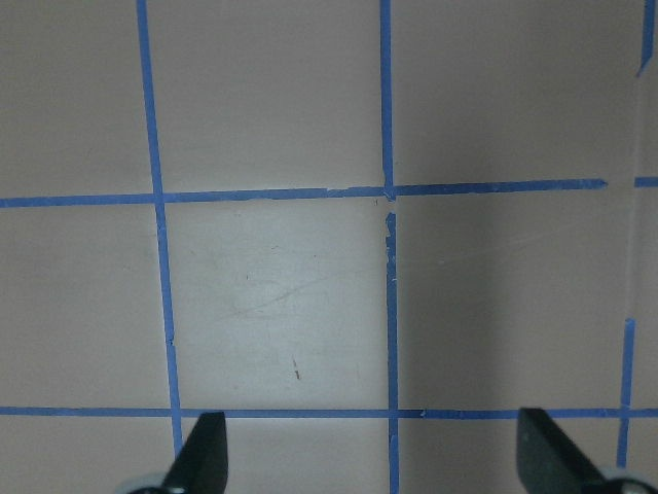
### Depth of the spot at (x=52, y=396) from the viewer? No need to be exact. Tell me briefly.
Somewhere near 54 cm.

### Guess how far the spot at (x=374, y=414) is from the lens. No need to be exact. Tell me briefly.
Its depth is about 52 cm.

### From this vantage point, how far off is the spot at (x=596, y=69)? No need to be exact. Tell me briefly.
Somewhere near 45 cm.

### For this image, determine the depth of the spot at (x=630, y=202). No need to be exact. Tell me briefly.
Close to 46 cm.

### Depth reading at the spot at (x=404, y=16)? No need to be exact. Tell me briefly.
About 46 cm from the camera.

